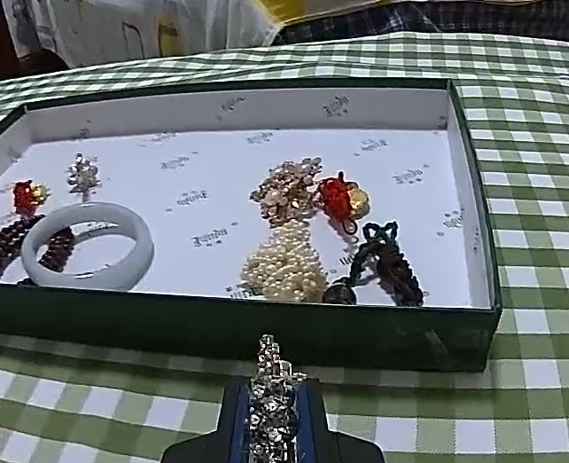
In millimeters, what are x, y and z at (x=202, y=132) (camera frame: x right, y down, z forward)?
(-58, -71, 382)

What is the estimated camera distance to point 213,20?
0.654 meters

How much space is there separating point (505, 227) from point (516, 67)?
0.294 meters

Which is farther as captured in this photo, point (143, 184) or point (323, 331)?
point (143, 184)

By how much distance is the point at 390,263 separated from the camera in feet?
0.777

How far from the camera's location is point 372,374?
0.205m

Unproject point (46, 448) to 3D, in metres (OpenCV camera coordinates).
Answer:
(-0.093, 0.084, 0.187)

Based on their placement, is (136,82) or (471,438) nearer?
(471,438)

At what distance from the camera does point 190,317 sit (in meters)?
0.202

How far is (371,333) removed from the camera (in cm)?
19.2

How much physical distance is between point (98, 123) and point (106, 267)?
17.0 centimetres

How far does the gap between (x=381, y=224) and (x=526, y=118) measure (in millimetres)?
172

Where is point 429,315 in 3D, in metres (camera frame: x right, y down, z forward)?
(0.049, 0.028, 0.180)

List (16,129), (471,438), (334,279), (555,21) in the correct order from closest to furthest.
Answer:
(471,438)
(334,279)
(16,129)
(555,21)

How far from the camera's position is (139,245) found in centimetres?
26.8

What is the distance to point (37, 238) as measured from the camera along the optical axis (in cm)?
26.8

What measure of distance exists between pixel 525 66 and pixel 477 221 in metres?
0.335

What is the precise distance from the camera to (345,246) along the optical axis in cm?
26.6

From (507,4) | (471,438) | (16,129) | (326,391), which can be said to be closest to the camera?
(471,438)

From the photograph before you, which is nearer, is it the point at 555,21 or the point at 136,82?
the point at 136,82

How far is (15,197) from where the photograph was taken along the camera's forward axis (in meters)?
0.324

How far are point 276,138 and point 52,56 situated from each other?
7.543 feet

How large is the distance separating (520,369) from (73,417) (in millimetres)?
179
